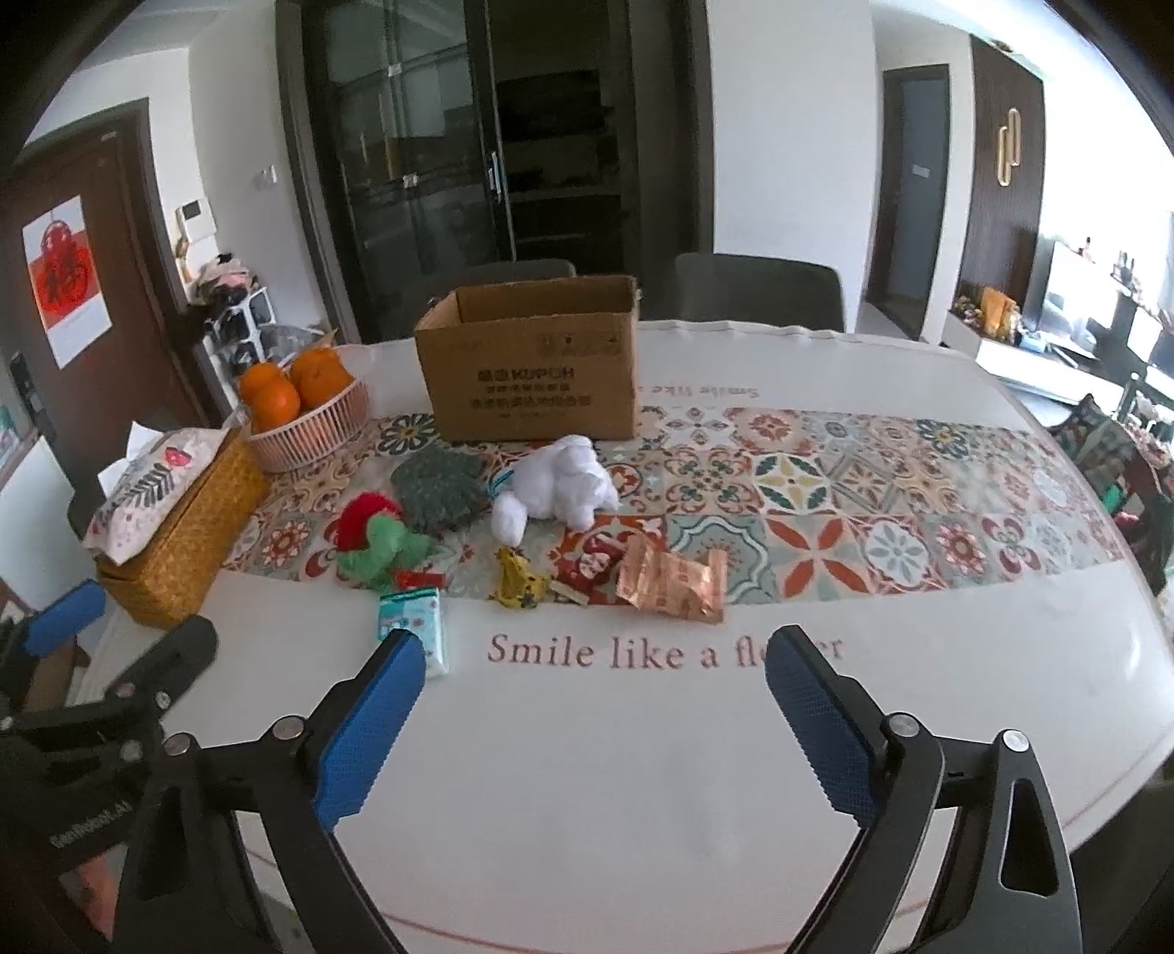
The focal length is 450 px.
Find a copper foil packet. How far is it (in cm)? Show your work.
Pixel: (658, 581)
Edge pixels: (619, 568), (726, 589)
Size in the image = √((726 - 619)² + (589 - 568)²) = 109 px
Actual size ≈ 8.6 cm
Distance = focal length · actual size / size in the image = 450 · 8.6 / 109 = 35.5 cm
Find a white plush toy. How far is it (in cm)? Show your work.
Pixel: (560, 481)
Edge pixels: (491, 523), (604, 469)
Size in the image = √((604 - 491)² + (523 - 469)²) = 125 px
Actual size ≈ 10.9 cm
Distance = focal length · actual size / size in the image = 450 · 10.9 / 125 = 39.2 cm
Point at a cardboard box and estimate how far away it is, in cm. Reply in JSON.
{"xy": [519, 359], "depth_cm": 44.2}
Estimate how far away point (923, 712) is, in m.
0.253
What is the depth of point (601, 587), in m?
0.370
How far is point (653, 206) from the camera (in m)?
1.463
